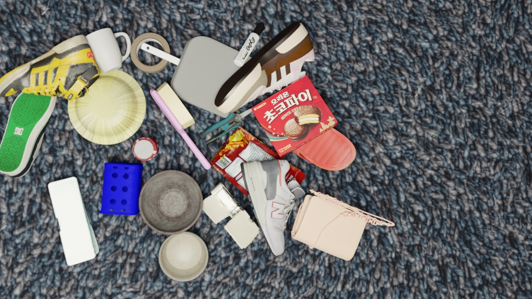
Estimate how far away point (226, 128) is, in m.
1.093
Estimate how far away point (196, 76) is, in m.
1.070
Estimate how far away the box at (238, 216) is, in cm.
102.0
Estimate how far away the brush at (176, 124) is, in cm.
106.6
